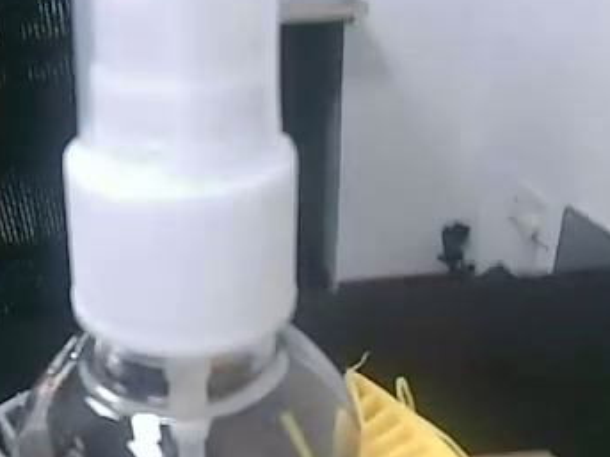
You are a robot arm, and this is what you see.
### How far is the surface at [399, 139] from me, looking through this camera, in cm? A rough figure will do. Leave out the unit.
167

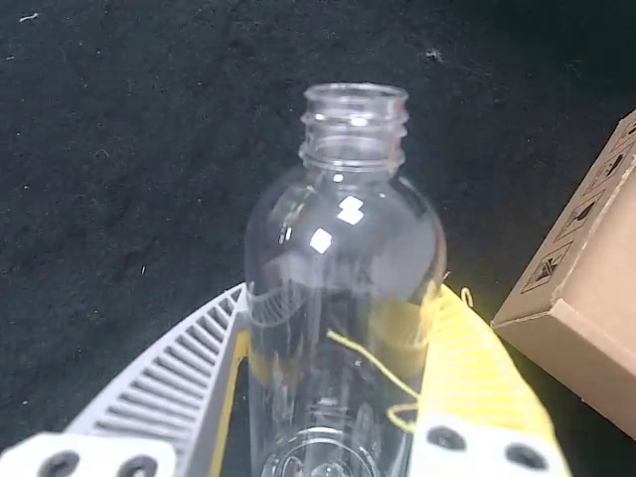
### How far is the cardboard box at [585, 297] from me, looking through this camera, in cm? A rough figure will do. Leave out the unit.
21

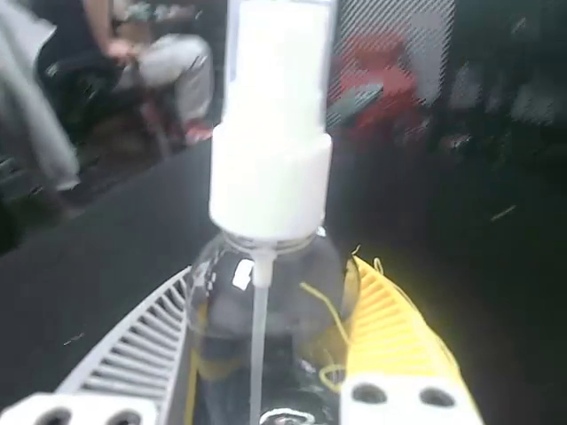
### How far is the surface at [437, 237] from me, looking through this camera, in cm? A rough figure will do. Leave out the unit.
36

